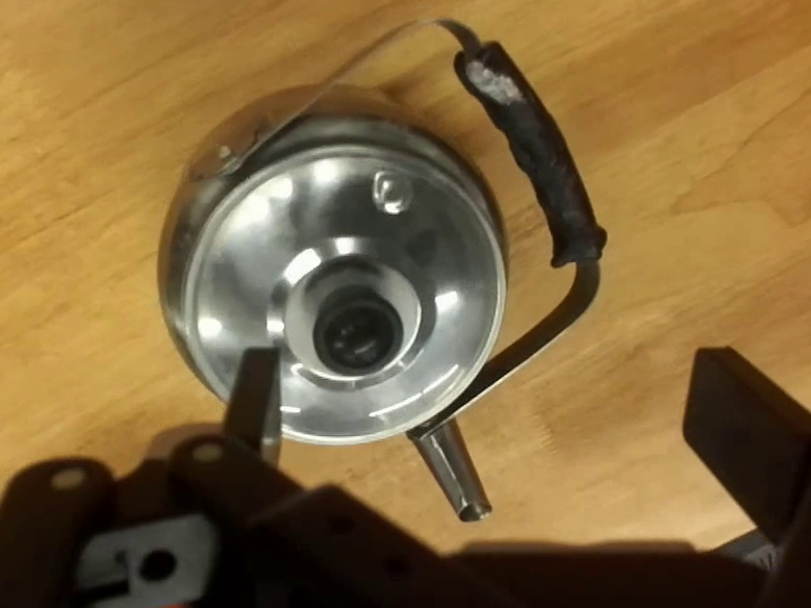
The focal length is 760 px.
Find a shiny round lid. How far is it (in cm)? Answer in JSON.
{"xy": [344, 268], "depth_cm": 21.0}
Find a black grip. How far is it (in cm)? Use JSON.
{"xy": [497, 85], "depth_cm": 21.6}
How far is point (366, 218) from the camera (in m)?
0.212
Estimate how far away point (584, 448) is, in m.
0.355
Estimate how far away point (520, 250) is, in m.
0.309
